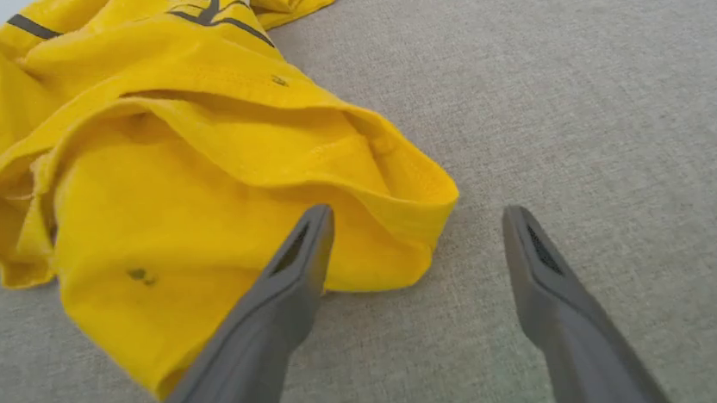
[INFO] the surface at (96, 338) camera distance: 118 mm
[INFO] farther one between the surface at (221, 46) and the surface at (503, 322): The surface at (221, 46)
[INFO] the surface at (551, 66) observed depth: 183 mm
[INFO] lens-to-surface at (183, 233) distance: 125 mm
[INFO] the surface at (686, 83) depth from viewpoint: 161 mm
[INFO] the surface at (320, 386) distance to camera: 126 mm
